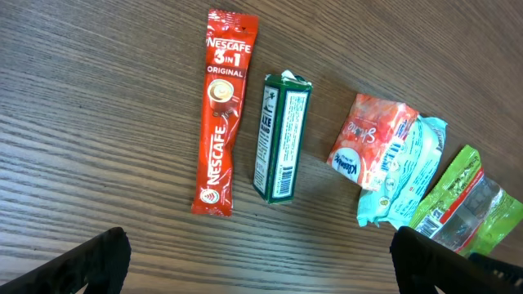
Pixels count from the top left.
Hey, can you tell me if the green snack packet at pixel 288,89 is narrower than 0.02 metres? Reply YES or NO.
NO
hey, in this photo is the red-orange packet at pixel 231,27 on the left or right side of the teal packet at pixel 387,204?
left
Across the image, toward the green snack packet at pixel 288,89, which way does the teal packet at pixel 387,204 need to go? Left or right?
left
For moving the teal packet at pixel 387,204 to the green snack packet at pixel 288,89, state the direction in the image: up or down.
up
